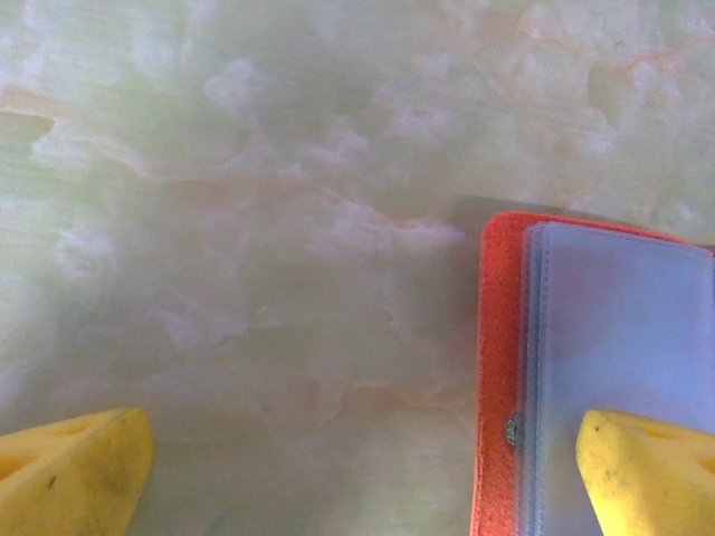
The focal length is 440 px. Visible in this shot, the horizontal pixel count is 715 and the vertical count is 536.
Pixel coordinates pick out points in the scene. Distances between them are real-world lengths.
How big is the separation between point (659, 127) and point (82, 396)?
176 millimetres

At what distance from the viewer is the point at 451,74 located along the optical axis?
4.87 inches

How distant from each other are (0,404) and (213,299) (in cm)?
4.7

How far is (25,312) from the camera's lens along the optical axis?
9.4 centimetres

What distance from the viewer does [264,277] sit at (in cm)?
10.5

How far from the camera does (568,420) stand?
10.5cm

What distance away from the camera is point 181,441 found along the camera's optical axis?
0.097 meters

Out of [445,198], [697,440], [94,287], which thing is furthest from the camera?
[445,198]

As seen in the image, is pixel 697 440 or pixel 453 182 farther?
pixel 453 182

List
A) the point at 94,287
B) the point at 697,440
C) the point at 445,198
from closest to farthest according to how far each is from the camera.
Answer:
the point at 697,440 < the point at 94,287 < the point at 445,198

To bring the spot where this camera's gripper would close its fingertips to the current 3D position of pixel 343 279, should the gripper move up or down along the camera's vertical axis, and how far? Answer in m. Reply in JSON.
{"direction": "up", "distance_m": 0.027}

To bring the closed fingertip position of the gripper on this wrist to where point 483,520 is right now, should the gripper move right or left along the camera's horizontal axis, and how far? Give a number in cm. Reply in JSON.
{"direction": "right", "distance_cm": 2.9}

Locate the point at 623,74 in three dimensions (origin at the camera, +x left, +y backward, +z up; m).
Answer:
(-0.084, -0.137, 0.061)

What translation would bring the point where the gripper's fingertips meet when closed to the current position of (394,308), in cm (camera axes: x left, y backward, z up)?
(-0.8, -1.6, 1.9)

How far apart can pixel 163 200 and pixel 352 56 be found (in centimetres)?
6.2

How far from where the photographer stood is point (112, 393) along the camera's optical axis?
0.312 feet

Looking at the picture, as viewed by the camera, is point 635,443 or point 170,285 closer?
point 635,443

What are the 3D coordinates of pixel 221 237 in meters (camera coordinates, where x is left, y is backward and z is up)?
(0.032, -0.104, 0.007)

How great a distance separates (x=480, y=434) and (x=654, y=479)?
0.039m

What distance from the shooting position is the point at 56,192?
0.321 ft

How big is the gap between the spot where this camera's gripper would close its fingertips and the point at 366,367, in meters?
0.014

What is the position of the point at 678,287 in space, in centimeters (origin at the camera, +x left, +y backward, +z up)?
(-8.3, -11.2, -0.5)

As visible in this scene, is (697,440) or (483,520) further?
(483,520)

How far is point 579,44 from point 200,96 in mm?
114

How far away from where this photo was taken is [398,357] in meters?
0.110

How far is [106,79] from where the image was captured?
103 millimetres

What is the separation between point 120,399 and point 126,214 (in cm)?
4.1
